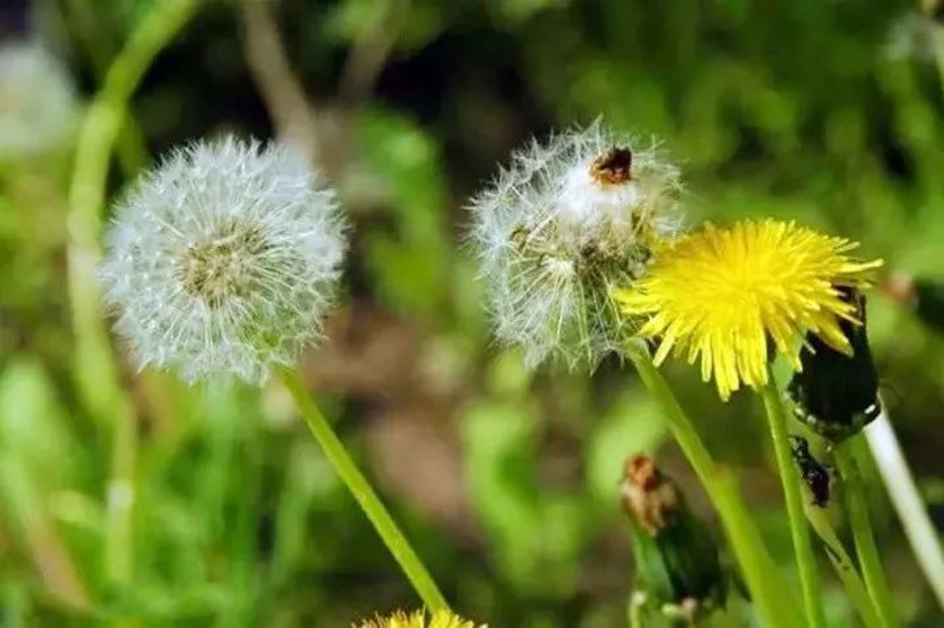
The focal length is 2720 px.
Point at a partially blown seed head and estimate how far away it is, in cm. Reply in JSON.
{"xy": [570, 239], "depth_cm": 41.3}
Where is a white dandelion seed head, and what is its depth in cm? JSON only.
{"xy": [224, 261], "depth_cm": 43.5}
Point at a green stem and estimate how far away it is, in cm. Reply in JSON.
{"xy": [365, 493], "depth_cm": 42.1}
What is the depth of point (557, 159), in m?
0.44
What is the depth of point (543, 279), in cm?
41.8
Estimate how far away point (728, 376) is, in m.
0.39
